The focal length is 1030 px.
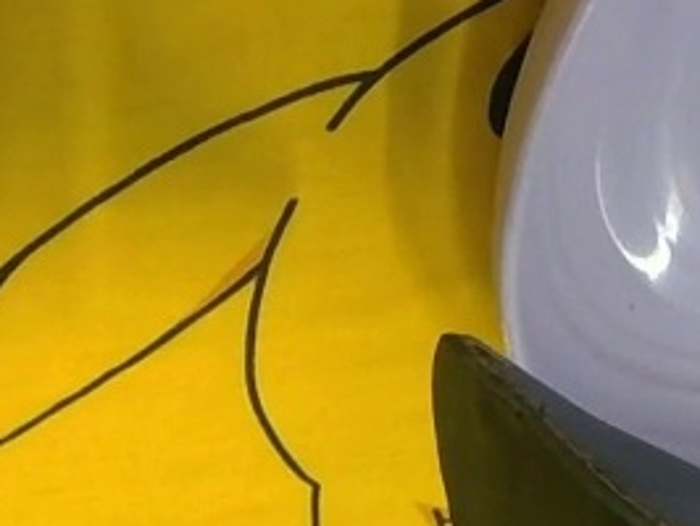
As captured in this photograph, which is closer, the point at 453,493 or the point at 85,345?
the point at 453,493

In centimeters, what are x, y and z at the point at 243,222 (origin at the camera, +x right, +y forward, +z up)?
(-1.8, 17.2, 0.7)

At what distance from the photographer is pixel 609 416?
0.216 metres

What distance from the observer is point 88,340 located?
0.582ft

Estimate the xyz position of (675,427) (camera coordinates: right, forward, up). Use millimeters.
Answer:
(67, 229, -34)

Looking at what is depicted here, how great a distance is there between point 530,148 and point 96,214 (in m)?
0.067

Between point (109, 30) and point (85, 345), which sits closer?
point (109, 30)

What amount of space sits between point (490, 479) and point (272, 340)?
0.076 meters

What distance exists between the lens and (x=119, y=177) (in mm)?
158

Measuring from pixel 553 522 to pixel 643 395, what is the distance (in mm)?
127

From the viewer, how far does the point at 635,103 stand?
18.1cm

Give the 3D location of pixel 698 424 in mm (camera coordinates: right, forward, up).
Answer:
(73, 232, -34)

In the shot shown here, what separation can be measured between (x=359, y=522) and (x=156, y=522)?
0.050 m

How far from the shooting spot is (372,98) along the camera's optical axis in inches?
6.49

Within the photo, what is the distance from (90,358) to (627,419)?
0.110 m

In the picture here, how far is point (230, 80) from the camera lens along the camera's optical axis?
6.04 inches

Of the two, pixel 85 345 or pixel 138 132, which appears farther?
pixel 85 345

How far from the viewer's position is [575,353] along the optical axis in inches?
7.98

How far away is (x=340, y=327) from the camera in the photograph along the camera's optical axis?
7.76 inches

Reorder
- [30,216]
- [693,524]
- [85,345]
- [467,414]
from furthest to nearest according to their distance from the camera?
[85,345], [30,216], [467,414], [693,524]

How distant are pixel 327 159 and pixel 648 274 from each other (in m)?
0.076

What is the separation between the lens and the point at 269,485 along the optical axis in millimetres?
223

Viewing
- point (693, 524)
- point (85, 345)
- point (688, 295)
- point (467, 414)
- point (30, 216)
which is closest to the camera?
point (693, 524)
